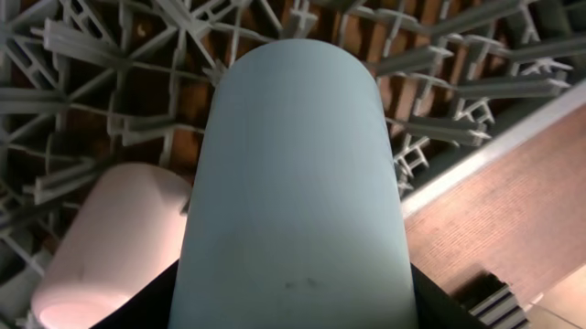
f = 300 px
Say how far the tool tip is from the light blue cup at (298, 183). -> 0.039 metres
